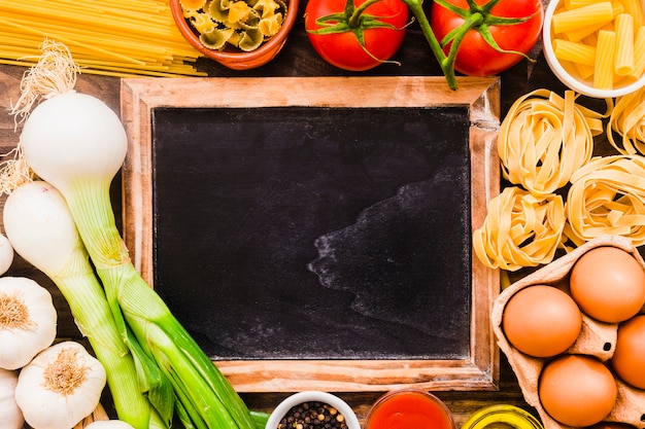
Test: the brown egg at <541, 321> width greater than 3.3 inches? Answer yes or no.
No

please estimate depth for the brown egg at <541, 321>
22.5 inches.

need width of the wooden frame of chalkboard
It measures about 9.8 inches.

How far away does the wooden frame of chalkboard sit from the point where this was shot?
Depth: 24.8 inches.

